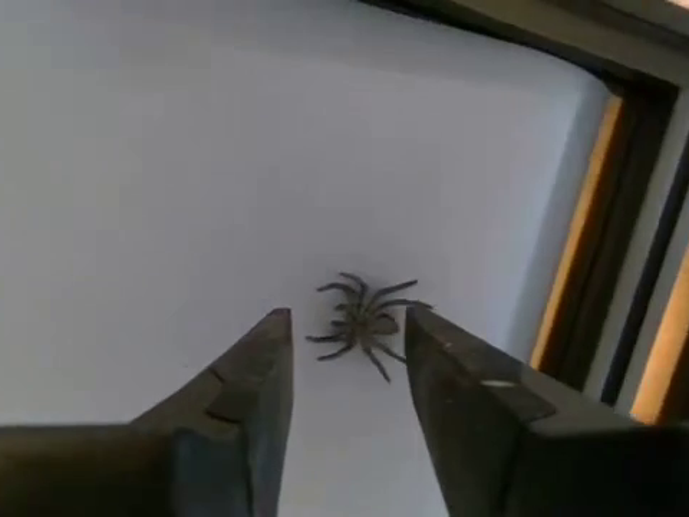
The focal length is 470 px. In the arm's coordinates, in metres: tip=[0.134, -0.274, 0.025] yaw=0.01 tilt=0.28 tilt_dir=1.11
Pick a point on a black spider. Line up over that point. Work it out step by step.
Black spider: at (368, 322)
Going straight down, the gripper lands at: (322, 305)
Offset right in the picture ≈ 0.015 m
Offset up in the picture ≈ -0.005 m
Picture right, in the arm's axes = (cos(yaw), sin(yaw)) = (cos(0.01), sin(0.01)) = (1.000, 0.010)
Picture up, in the arm's axes = (-sin(yaw), cos(yaw)) = (-0.010, 1.000)
Move = offset right × picture right + offset up × picture up = 0.015 × (1.000, 0.010) + (-0.005) × (-0.010, 1.000) = (0.015, -0.005) m
Goal = tip + move = (0.134, -0.274) + (0.015, -0.005) = (0.149, -0.279) m
Length of the move = √(0.015² + (-0.005)²) = 0.016 m
Lined up to begin with (within 0.02 m)? 0.016 < 0.02, so yes
